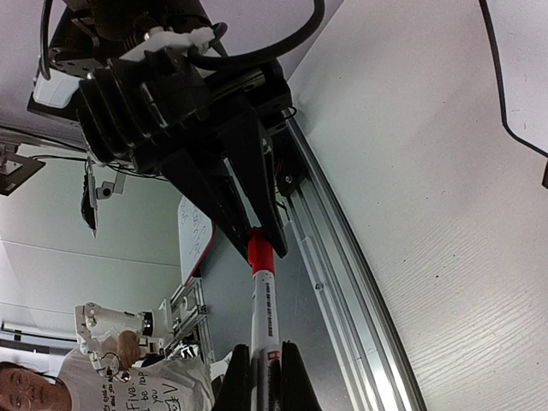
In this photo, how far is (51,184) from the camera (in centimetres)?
132.0

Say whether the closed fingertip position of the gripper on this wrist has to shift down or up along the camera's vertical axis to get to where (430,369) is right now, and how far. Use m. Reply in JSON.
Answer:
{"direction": "down", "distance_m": 0.133}

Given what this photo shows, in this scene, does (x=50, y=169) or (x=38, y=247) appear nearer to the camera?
(x=50, y=169)

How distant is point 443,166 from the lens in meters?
0.300

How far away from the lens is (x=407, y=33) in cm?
35.9

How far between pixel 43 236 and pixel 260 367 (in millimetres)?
1901

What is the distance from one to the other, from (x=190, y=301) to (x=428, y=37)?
86.5 cm

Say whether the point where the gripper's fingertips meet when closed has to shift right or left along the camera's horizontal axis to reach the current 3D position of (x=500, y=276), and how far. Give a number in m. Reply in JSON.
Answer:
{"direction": "right", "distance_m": 0.227}

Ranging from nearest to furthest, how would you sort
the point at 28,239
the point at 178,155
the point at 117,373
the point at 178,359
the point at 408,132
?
the point at 178,155 < the point at 408,132 < the point at 117,373 < the point at 178,359 < the point at 28,239

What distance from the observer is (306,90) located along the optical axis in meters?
0.564

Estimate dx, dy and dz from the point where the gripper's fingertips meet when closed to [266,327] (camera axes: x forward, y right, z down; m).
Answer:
(0.009, -0.003, -0.006)

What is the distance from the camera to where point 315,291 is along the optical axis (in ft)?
1.415

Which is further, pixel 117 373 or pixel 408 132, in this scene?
pixel 117 373

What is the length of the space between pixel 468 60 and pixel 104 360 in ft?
3.513

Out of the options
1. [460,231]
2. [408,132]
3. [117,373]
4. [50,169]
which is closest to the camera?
[460,231]

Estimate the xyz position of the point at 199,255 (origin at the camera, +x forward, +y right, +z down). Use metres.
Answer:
(0.791, -0.191, 0.136)

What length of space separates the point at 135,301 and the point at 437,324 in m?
2.047

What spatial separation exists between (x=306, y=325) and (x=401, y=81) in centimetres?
39.6

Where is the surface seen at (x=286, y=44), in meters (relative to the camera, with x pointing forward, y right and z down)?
(0.133, 0.009, -0.081)

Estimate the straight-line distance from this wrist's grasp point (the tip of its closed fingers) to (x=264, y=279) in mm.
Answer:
42

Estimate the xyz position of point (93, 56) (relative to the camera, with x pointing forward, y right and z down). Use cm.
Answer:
(16.9, -12.7, -10.9)

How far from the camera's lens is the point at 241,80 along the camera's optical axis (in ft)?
0.464

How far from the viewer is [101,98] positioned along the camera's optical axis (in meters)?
0.067

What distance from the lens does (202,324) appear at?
2.554ft

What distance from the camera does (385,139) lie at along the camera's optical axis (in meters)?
0.382

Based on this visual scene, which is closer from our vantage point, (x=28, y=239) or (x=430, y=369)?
(x=430, y=369)

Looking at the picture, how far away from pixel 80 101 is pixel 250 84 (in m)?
0.096
